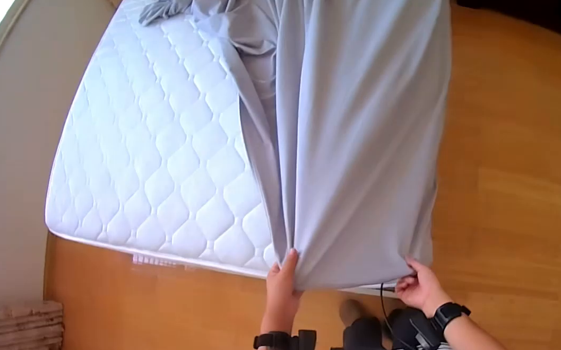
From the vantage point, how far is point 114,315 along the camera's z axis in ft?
5.344

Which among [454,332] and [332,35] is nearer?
[454,332]

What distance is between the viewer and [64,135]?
123.4cm

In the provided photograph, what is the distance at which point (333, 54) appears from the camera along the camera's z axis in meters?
0.844

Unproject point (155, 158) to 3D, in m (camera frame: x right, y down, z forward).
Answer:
(-0.419, -0.072, 1.035)

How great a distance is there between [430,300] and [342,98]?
493 mm

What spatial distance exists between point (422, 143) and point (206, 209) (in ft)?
2.013

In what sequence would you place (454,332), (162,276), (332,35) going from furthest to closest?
(162,276)
(332,35)
(454,332)

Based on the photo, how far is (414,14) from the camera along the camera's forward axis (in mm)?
911

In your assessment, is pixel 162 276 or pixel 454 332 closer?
pixel 454 332

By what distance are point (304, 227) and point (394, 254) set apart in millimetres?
186

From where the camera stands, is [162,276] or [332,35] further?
[162,276]

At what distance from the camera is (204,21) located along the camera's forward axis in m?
1.129

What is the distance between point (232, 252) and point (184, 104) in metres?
0.527

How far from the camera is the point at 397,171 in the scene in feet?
2.267

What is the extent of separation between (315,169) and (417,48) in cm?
51.3

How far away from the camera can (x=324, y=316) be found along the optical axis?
46.54 inches

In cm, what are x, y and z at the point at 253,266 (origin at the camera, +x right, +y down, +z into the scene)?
(-7.6, 24.3, 85.7)

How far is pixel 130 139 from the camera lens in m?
1.089

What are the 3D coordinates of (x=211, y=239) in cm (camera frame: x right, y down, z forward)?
(-19.9, 17.4, 90.6)

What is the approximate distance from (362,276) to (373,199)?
0.165 m

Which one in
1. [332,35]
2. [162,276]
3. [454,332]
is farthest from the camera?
[162,276]

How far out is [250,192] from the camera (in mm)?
909
